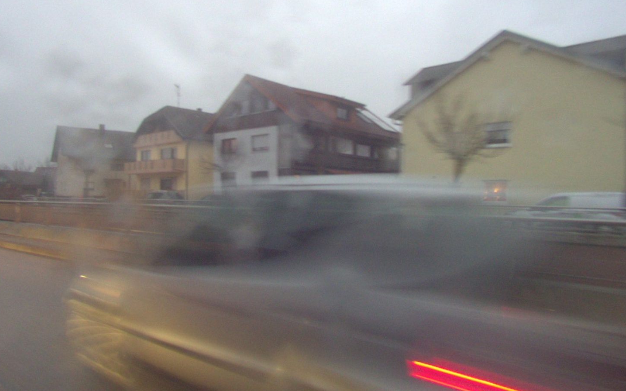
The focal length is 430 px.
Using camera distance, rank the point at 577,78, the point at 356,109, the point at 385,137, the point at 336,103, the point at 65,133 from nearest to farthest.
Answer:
1. the point at 577,78
2. the point at 336,103
3. the point at 356,109
4. the point at 385,137
5. the point at 65,133

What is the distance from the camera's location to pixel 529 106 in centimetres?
2160

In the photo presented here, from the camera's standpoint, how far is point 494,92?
73.7 feet

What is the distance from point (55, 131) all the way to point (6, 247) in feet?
193

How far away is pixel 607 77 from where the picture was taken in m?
19.9

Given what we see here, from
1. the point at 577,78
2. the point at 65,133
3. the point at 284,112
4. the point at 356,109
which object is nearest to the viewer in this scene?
the point at 577,78

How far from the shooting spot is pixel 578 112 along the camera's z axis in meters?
20.5

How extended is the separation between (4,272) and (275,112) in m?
30.9

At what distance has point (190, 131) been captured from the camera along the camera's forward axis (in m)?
40.1

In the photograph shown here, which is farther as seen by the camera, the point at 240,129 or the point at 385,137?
the point at 385,137

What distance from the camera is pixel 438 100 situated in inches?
953

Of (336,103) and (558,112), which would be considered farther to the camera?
(336,103)

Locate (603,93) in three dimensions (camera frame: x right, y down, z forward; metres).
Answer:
(12.53, -4.34, 19.96)

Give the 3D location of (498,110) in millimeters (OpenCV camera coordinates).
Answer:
(9170, -4162, 22417)

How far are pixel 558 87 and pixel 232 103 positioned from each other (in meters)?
22.0

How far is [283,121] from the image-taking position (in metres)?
30.7

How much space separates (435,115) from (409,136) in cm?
181

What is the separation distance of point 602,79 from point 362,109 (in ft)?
59.8

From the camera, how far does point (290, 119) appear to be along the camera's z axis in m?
29.6

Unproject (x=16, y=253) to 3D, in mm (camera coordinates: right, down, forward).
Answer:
(-7564, 1447, 10305)

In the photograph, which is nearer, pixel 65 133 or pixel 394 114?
pixel 394 114

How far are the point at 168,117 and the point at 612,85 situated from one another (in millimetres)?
33926

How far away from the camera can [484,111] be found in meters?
22.7
